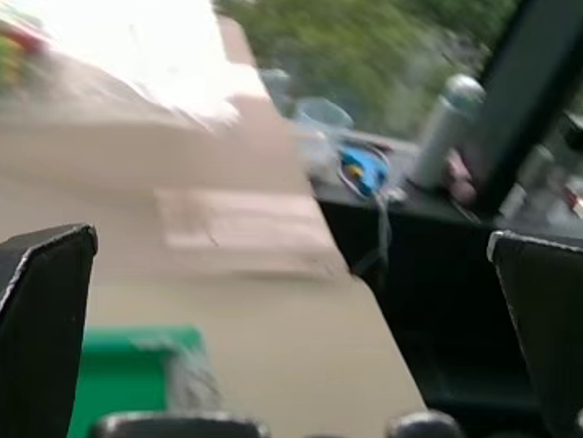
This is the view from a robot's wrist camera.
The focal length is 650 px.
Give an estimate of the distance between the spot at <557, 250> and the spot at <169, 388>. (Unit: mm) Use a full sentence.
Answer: Between the spot at <557, 250> and the spot at <169, 388>, the distance is 249 mm.
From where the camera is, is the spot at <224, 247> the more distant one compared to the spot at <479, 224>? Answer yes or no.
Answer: No
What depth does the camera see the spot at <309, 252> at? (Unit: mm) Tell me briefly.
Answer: The spot at <309, 252> is at a depth of 455 mm.
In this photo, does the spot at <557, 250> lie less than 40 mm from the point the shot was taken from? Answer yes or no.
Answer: No
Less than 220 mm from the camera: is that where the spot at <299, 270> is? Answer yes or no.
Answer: No
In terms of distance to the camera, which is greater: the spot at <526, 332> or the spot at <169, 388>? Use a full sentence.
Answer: Checking the spot at <526, 332> against the spot at <169, 388>, the farther from the camera turns out to be the spot at <169, 388>.
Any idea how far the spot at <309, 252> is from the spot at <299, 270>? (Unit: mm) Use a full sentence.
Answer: From the spot at <309, 252> to the spot at <299, 270> it is 23 mm.
